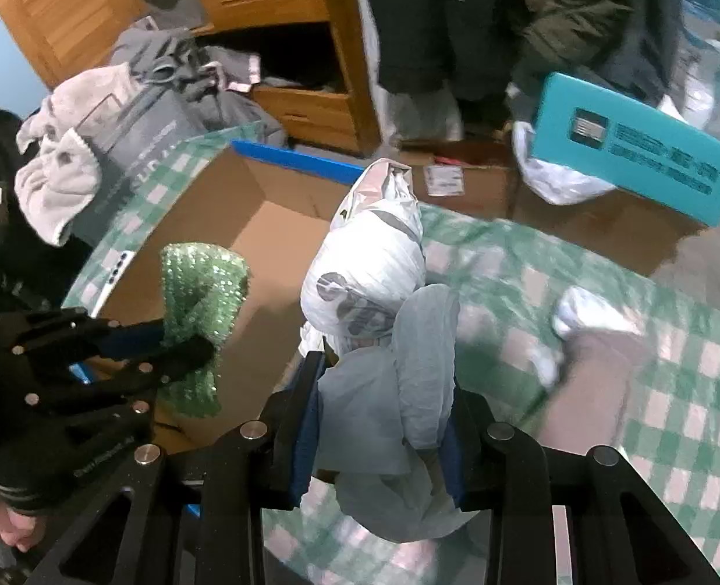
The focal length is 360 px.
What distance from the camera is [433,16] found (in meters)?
0.412

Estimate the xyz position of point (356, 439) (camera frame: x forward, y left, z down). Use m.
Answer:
(0.098, 0.001, 0.043)

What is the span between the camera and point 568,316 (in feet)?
0.874

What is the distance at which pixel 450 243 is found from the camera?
14.22 inches

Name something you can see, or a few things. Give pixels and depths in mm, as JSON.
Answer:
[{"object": "pale white-and-blue bundled cloth", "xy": [391, 362], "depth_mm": 103}]

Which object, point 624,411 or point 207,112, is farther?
point 207,112

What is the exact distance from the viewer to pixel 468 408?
0.091m

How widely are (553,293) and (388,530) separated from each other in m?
0.289

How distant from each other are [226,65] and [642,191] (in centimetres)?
104.1

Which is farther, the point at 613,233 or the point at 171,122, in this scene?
the point at 171,122

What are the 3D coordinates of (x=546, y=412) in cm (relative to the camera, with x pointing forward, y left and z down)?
(22.6, -13.4, 9.0)

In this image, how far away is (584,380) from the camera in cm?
22.3

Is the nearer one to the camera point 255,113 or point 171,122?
point 171,122

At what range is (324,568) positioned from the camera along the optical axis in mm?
240

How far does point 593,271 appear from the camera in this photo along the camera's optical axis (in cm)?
30.4

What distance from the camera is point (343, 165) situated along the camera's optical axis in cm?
30.1

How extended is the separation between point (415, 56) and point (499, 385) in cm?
48.3

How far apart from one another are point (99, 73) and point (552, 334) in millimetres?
1025
